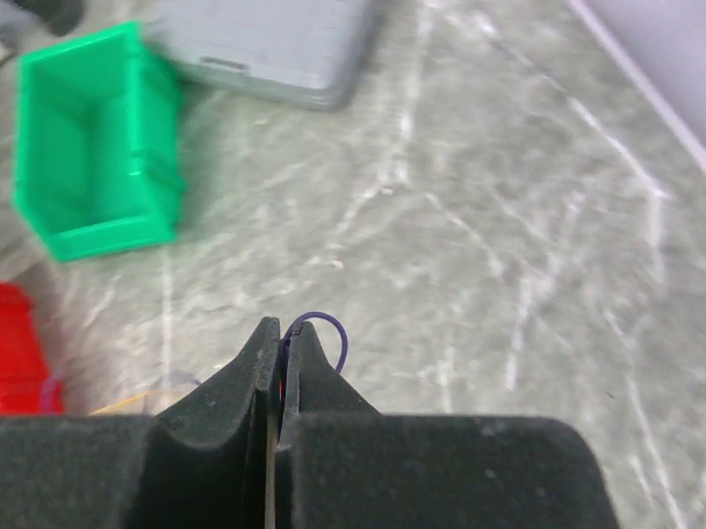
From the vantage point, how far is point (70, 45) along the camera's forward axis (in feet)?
1.34

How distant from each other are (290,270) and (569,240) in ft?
0.70

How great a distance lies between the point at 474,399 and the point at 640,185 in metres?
0.20

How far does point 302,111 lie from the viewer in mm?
446

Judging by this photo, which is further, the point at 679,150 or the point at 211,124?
the point at 211,124

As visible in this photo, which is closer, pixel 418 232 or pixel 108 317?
pixel 418 232

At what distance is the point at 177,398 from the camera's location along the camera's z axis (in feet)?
1.35

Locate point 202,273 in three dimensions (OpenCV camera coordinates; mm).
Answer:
(-132, 8, 430)

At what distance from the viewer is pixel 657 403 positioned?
1.155 ft

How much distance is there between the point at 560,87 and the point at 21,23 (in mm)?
562

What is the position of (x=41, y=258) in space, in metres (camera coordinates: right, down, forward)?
(-0.304, -0.006, 0.463)

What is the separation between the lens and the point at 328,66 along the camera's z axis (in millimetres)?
398

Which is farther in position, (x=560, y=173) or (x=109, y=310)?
(x=109, y=310)

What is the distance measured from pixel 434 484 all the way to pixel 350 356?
1.202ft

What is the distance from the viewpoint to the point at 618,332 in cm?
36.5

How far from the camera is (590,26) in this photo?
41.8 cm

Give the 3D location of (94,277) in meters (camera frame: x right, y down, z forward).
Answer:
(-0.241, 0.012, 0.448)

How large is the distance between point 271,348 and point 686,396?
0.34 metres

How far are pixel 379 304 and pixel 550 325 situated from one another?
12.4cm

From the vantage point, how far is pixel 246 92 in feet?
1.46

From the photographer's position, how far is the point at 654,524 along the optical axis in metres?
0.34
